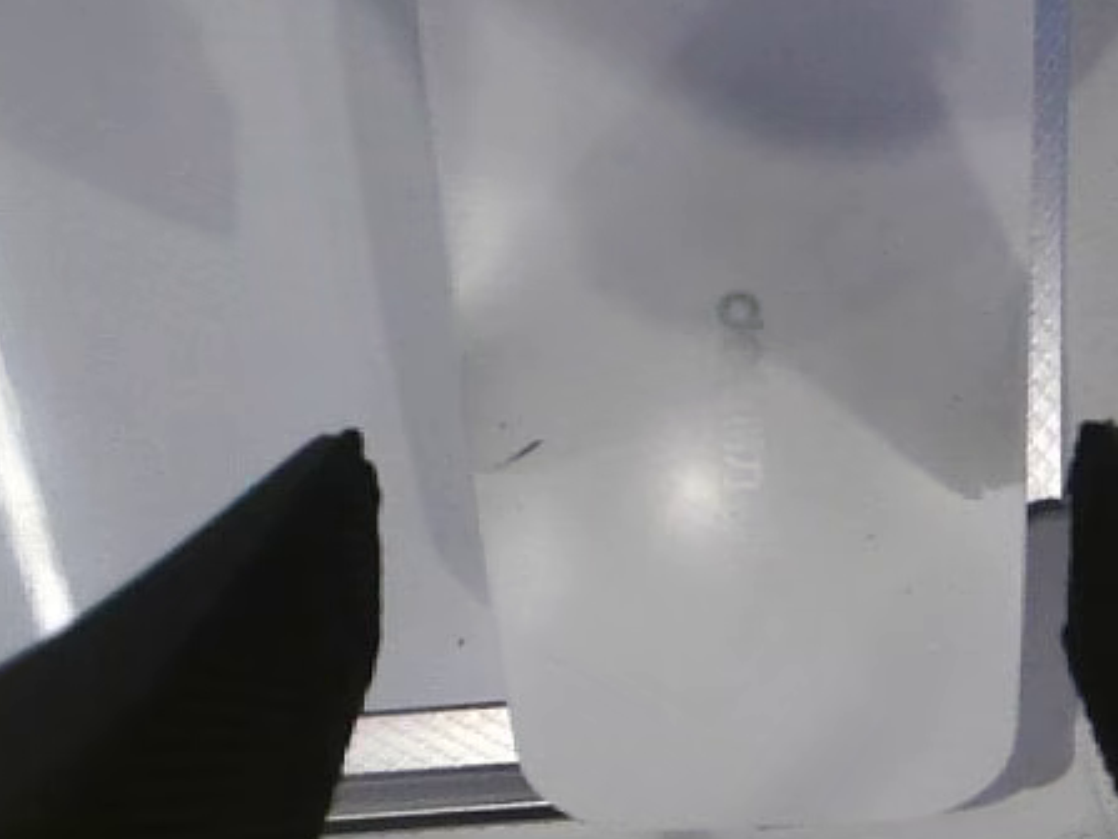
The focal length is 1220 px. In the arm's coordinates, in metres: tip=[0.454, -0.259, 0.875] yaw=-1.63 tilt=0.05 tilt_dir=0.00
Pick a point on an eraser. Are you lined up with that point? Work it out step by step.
Eraser: pixel (727, 245)
Going straight down, the gripper lands at: (715, 439)
Error right in the image ~ 0.001 m
Error up in the image ~ 0.022 m
Image right, in the arm's axes = (cos(yaw), sin(yaw)) = (cos(-1.63), sin(-1.63)) = (-0.059, -0.998)
Image up, in the arm's axes = (-sin(yaw), cos(yaw)) = (0.998, -0.059)
Move = error right * image right + error up * image up = 0.001 * (-0.059, -0.998) + 0.022 * (0.998, -0.059) = (0.022, -0.002) m
New position = tip + move = (0.454, -0.259) + (0.022, -0.002) = (0.476, -0.261) m
Distance to move = sqrt(0.022**2 + (-0.002)**2) = 0.022 m
Lined up (within 0.02 m)? 0.022 >= 0.02, so no
